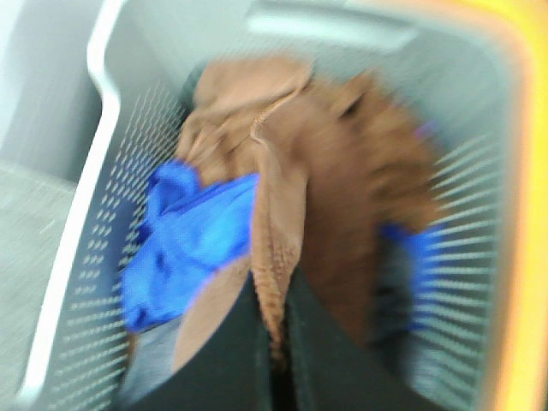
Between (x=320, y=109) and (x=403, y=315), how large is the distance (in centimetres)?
17.9

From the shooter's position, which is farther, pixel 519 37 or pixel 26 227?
pixel 26 227

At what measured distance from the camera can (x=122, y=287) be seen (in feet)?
1.118

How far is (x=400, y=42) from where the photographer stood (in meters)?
0.290

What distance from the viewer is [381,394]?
2.46 inches

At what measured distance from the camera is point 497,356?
0.755 ft

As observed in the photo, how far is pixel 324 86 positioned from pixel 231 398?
1.038ft

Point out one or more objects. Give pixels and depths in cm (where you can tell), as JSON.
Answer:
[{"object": "blue cloth", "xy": [184, 245], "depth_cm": 33.8}, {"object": "grey basket", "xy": [95, 170], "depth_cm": 27.2}, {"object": "reddish-brown fuzzy towel", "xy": [282, 223]}]

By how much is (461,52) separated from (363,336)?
21.6 centimetres

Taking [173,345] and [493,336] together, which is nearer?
[493,336]

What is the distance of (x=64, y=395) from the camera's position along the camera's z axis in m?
0.286

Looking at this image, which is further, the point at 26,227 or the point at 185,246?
the point at 26,227

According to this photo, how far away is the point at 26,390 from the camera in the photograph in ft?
0.825

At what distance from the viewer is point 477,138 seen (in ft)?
0.979

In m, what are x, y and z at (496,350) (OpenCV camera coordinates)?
(0.122, 0.089, 0.233)

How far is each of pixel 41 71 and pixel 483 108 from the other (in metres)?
0.387

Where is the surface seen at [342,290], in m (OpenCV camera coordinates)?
(0.054, 0.079, 0.323)

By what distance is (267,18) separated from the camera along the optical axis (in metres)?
0.294
